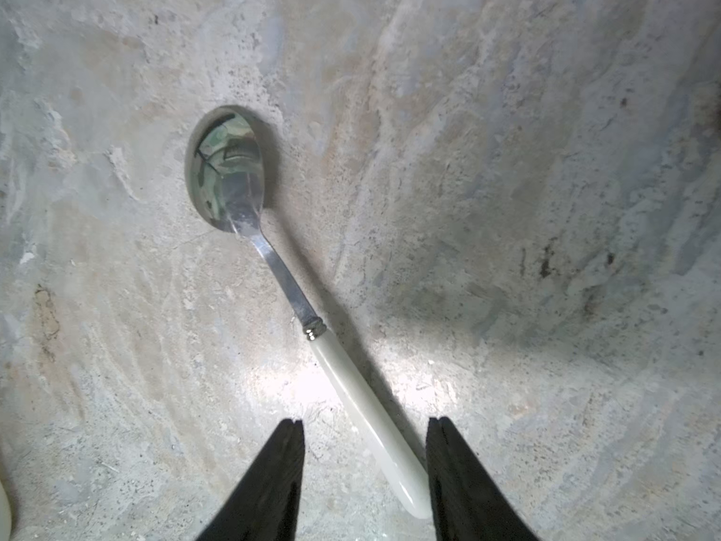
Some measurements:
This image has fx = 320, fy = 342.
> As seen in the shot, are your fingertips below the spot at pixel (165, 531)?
No.
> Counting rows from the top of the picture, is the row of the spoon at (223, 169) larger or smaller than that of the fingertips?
Smaller.
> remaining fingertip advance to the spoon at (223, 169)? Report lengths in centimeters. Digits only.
6.2
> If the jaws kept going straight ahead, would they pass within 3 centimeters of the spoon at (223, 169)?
No.
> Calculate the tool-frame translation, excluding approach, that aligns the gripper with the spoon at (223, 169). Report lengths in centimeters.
5.3 left, 6.0 up
